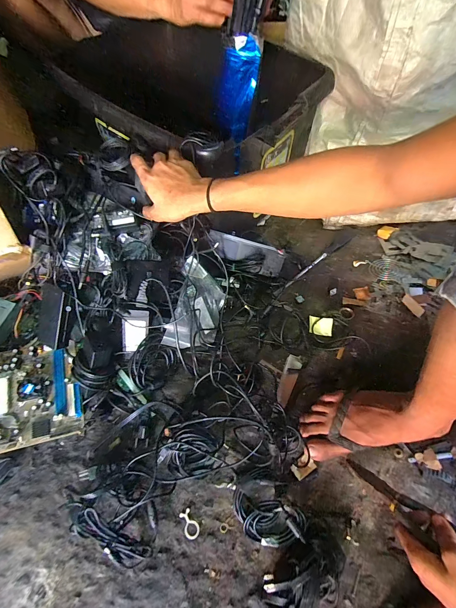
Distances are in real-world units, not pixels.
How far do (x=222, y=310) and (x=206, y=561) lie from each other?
0.412 meters

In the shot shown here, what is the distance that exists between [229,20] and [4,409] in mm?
825

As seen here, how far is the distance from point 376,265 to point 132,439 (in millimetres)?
650

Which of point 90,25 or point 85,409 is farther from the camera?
point 90,25

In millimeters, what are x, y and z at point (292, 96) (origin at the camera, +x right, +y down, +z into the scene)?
(163, -524, 701)

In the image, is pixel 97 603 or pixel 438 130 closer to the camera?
pixel 438 130

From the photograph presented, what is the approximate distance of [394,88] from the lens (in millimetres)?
462

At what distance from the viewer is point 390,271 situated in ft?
2.128

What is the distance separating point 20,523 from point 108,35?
115.1cm

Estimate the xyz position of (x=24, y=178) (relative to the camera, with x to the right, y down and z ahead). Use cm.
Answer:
(-35.2, -21.8, 48.1)

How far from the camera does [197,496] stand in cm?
46.1

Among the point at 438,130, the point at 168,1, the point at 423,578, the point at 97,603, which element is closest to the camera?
the point at 438,130

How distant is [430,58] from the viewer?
1.385ft

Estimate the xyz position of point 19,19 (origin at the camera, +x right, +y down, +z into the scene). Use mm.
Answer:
(-477, -651, 635)

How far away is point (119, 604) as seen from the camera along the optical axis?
0.397 metres

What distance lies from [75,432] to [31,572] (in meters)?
0.195

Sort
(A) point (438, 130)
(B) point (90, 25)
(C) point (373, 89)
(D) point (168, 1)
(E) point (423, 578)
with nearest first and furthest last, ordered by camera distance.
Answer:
(A) point (438, 130) → (E) point (423, 578) → (C) point (373, 89) → (D) point (168, 1) → (B) point (90, 25)

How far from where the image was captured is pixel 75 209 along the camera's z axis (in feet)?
1.627

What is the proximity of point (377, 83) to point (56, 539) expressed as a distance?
3.021 ft

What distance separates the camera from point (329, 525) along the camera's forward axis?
1.392 ft

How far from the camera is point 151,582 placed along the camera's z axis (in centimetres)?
40.8

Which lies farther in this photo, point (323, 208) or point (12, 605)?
point (12, 605)

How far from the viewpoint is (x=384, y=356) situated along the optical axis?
1.806ft
